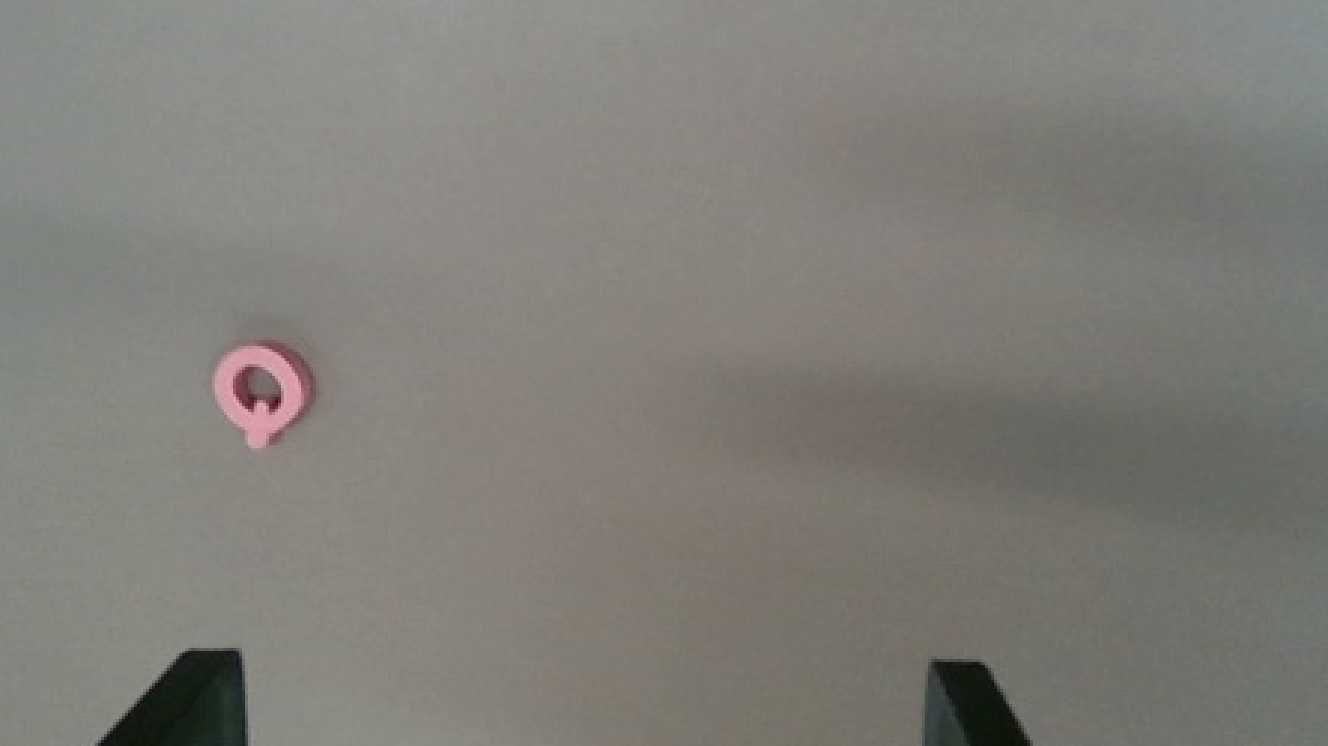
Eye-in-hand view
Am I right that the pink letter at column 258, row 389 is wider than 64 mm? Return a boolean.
False

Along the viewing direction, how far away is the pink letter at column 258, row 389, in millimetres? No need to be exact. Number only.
417

